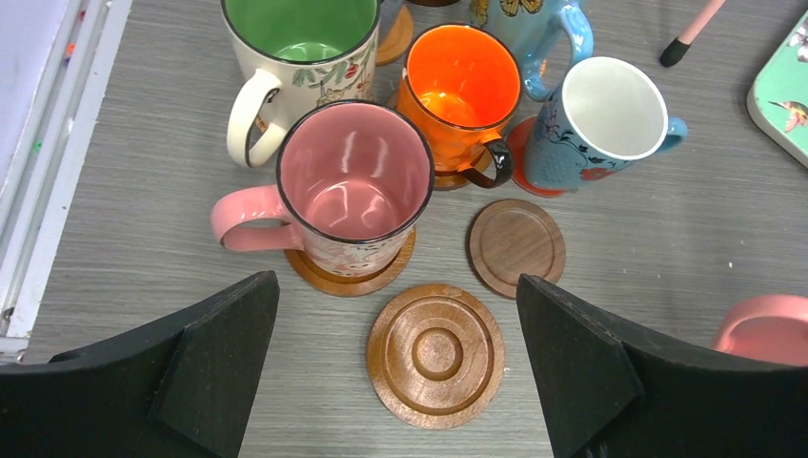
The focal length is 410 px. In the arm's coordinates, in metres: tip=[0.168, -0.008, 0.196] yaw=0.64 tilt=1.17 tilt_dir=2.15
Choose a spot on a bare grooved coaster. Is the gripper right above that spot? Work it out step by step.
Bare grooved coaster: at (435, 348)
Going straight down, the gripper lands at: (365, 321)
Error right in the image ≈ 0.055 m
Error up in the image ≈ -0.021 m
Image right, in the arm's axes = (cos(yaw), sin(yaw)) = (cos(0.64), sin(0.64)) = (0.802, 0.597)
Image up, in the arm's axes = (-sin(yaw), cos(yaw)) = (-0.597, 0.802)
Move = error right × image right + error up × image up = 0.055 × (0.802, 0.597) + (-0.021) × (-0.597, 0.802) = (0.057, 0.016) m
Goal = tip + move = (0.168, -0.008) + (0.057, 0.016) = (0.225, 0.008) m
Length of the move = √(0.057² + 0.016²) = 0.059 m
Lined up (within 0.02 m)? 0.059 ≥ 0.02, so no
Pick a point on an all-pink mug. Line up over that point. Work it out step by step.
All-pink mug: at (349, 195)
Going straight down, the gripper lands at: (365, 321)
Error right in the image ≈ -0.018 m
Error up in the image ≈ 0.095 m
Image right, in the arm's axes = (cos(yaw), sin(yaw)) = (cos(0.64), sin(0.64)) = (0.802, 0.597)
Image up, in the arm's axes = (-sin(yaw), cos(yaw)) = (-0.597, 0.802)
Move = error right × image right + error up × image up = -0.018 × (0.802, 0.597) + 0.095 × (-0.597, 0.802) = (-0.071, 0.065) m
Goal = tip + move = (0.168, -0.008) + (-0.071, 0.065) = (0.097, 0.057) m
Length of the move = √((-0.071)² + 0.065²) = 0.096 m
Lined up to begin with (within 0.02 m)? 0.096 ≥ 0.02, so no
